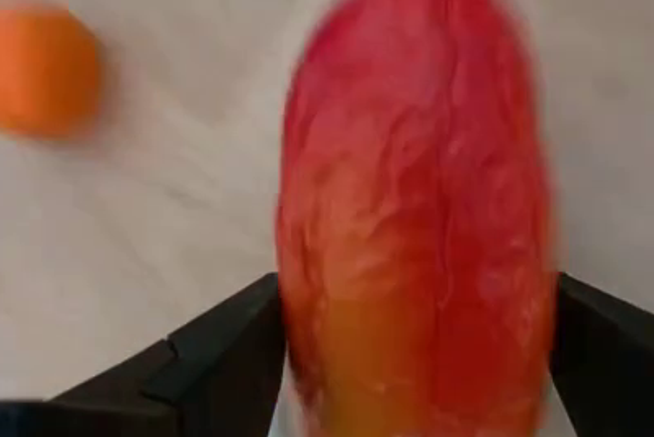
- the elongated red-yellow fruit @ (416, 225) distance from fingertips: 3 centimeters
